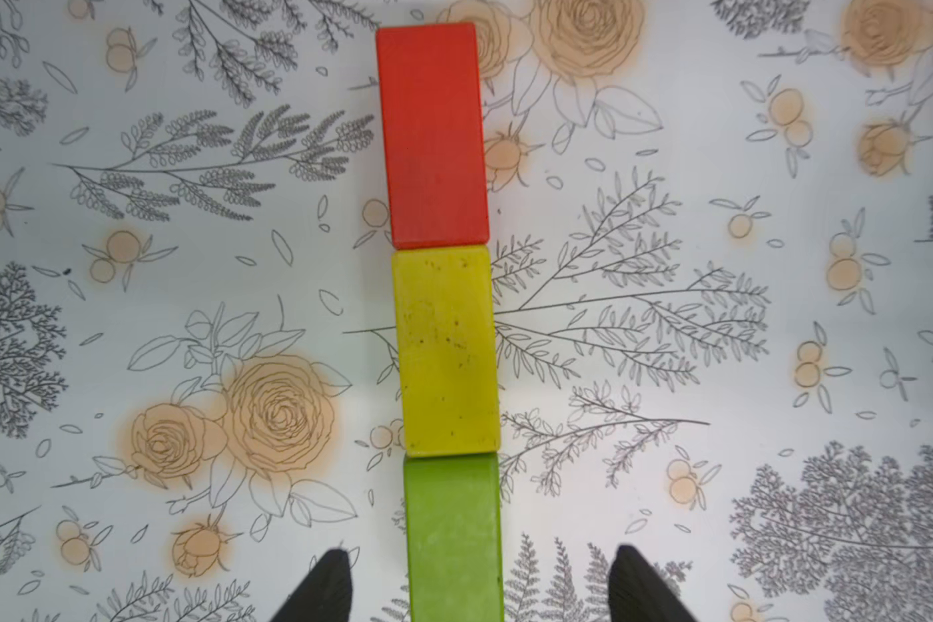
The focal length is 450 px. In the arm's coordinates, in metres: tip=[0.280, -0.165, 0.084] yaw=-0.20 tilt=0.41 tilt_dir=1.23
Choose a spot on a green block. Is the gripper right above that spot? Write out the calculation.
Green block: at (451, 485)
Where the gripper would land: (465, 480)
Offset right in the image: about -0.004 m
Offset up in the image: about -0.002 m
Image right, in the arm's axes = (cos(yaw), sin(yaw)) = (cos(-0.20), sin(-0.20)) = (0.980, -0.199)
Image up, in the arm's axes = (-sin(yaw), cos(yaw)) = (0.199, 0.980)
Move = offset right * image right + offset up * image up = -0.004 * (0.980, -0.199) + (-0.002) * (0.199, 0.980) = (-0.004, -0.001) m
New position = tip + move = (0.280, -0.165) + (-0.004, -0.001) = (0.276, -0.166) m
Length of the move = sqrt((-0.004)^2 + (-0.001)^2) = 0.004 m
Lined up (within 0.02 m)? 0.004 < 0.02, so yes
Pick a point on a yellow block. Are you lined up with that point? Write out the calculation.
Yellow block: at (442, 276)
Where the gripper would land: (465, 480)
Offset right in the image: about -0.006 m
Offset up in the image: about 0.058 m
Image right, in the arm's axes = (cos(yaw), sin(yaw)) = (cos(-0.20), sin(-0.20)) = (0.980, -0.199)
Image up, in the arm's axes = (-sin(yaw), cos(yaw)) = (0.199, 0.980)
Move = offset right * image right + offset up * image up = -0.006 * (0.980, -0.199) + 0.058 * (0.199, 0.980) = (0.006, 0.058) m
New position = tip + move = (0.280, -0.165) + (0.006, 0.058) = (0.286, -0.107) m
Length of the move = sqrt(0.006^2 + 0.058^2) = 0.058 m
Lined up (within 0.02 m)? 0.058 >= 0.02, so no
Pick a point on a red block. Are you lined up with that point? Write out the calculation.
Red block: at (429, 74)
Where the gripper would land: (465, 480)
Offset right in the image: about -0.010 m
Offset up in the image: about 0.113 m
Image right, in the arm's axes = (cos(yaw), sin(yaw)) = (cos(-0.20), sin(-0.20)) = (0.980, -0.199)
Image up, in the arm's axes = (-sin(yaw), cos(yaw)) = (0.199, 0.980)
Move = offset right * image right + offset up * image up = -0.010 * (0.980, -0.199) + 0.113 * (0.199, 0.980) = (0.013, 0.113) m
New position = tip + move = (0.280, -0.165) + (0.013, 0.113) = (0.293, -0.052) m
Length of the move = sqrt(0.013^2 + 0.113^2) = 0.114 m
Lined up (within 0.02 m)? 0.114 >= 0.02, so no
